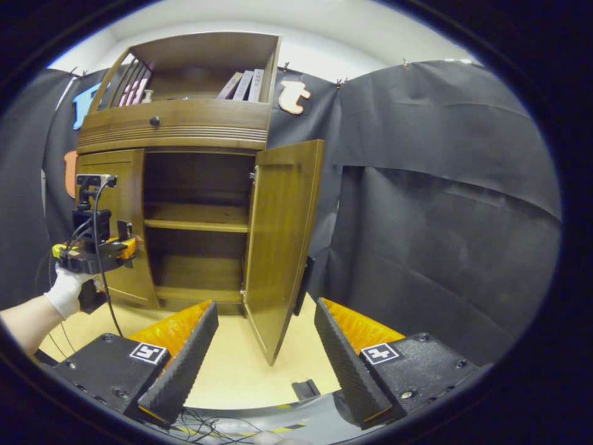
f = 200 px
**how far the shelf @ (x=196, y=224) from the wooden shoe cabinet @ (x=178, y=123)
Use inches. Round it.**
10 in.

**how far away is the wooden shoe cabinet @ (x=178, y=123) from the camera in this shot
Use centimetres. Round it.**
31 cm.

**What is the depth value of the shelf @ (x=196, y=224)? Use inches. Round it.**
16 in.

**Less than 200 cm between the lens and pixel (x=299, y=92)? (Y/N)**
Y.

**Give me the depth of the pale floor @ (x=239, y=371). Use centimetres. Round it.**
30 cm.

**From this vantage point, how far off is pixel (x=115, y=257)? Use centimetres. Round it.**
22 cm.

